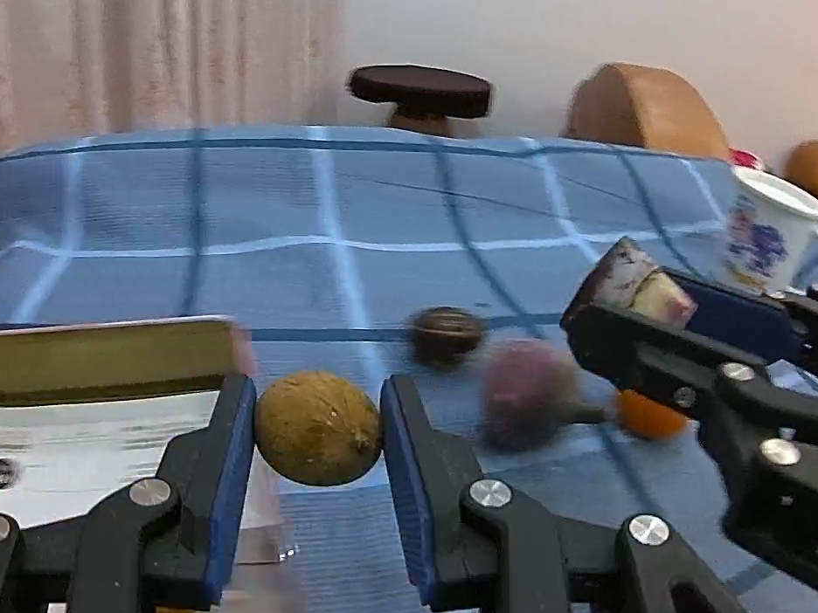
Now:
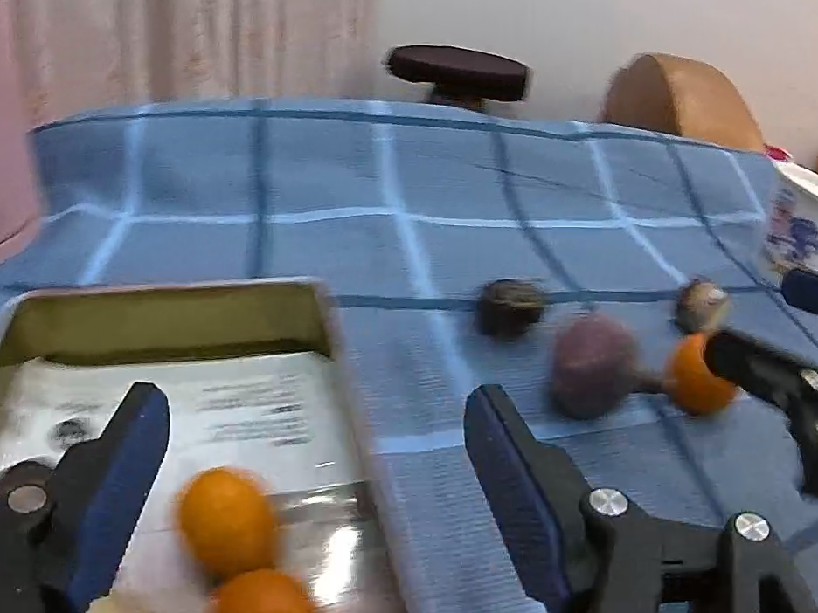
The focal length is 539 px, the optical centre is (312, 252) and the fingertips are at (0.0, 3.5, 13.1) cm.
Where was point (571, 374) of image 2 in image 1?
[503, 403]
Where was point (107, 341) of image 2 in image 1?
[32, 381]
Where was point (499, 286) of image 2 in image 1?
[431, 315]
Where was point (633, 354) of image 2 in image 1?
[570, 379]
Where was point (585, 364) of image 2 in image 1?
[518, 392]
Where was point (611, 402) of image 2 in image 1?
[546, 432]
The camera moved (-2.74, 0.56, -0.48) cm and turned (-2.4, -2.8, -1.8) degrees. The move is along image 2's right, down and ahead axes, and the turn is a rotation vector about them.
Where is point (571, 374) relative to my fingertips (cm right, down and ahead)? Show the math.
Same point in image 1: (503, 403)
Lens distortion: too large to triangulate
Depth ~ 21.9 cm
Right of the camera ~ 11.7 cm
Down from the camera ~ 5.5 cm
From the fingertips = (right, down, depth) - fingertips = (11.7, 5.5, 21.9) - (0.0, 3.5, 13.1) = (11.7, 2.0, 8.8) cm
Between the fingers? no
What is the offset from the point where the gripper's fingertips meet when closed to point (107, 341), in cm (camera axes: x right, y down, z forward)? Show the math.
Same point in image 1: (32, 381)
Lens distortion: too large to triangulate
Depth ~ 24.9 cm
Right of the camera ~ -10.1 cm
Down from the camera ~ 4.4 cm
From the fingertips = (right, down, depth) - fingertips = (-10.1, 4.4, 24.9) - (0.0, 3.5, 13.1) = (-10.1, 0.9, 11.8) cm
Between the fingers? no
